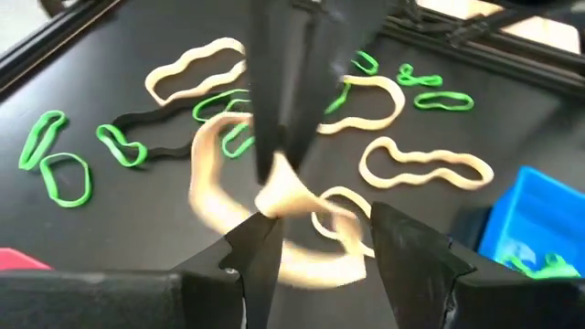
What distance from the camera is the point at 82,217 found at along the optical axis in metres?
0.293

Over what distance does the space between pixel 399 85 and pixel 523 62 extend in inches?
7.54

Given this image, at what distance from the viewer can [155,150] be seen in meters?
0.328

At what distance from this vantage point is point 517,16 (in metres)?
0.375

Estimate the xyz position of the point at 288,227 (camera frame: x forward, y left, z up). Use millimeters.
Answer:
(301, 7, -61)

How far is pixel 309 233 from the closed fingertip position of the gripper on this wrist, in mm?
196

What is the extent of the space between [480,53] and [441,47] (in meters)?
0.054

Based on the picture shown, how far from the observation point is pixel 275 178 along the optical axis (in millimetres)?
94

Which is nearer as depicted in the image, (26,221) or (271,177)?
(271,177)

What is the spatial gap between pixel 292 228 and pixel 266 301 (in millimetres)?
215

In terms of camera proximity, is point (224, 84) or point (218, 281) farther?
point (224, 84)

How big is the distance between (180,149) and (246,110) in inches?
3.67

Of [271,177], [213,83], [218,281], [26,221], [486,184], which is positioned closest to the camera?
[218,281]

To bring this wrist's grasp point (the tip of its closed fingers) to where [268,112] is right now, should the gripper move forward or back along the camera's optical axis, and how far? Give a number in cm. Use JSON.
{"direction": "back", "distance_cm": 2.3}

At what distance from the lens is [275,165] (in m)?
0.093

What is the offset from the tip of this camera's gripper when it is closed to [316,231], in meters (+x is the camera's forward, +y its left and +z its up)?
(0.191, -0.012, -0.046)

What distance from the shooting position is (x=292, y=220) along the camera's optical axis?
30.5 centimetres

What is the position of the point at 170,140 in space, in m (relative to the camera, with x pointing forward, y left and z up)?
(0.343, 0.145, 0.032)

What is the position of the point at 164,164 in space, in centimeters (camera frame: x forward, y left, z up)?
(32.7, 14.5, 0.3)

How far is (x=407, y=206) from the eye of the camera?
320mm

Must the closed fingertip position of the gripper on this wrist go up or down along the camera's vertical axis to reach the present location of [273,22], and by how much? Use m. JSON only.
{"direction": "up", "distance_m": 0.057}

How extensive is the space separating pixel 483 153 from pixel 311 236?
23.9 cm

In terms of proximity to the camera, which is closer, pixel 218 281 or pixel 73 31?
pixel 218 281

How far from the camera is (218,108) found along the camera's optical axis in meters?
0.369

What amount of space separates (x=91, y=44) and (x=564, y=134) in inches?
25.62

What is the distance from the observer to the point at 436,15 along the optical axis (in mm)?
451

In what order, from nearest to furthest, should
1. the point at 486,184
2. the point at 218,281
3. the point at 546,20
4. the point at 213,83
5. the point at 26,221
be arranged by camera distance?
1. the point at 218,281
2. the point at 26,221
3. the point at 486,184
4. the point at 213,83
5. the point at 546,20
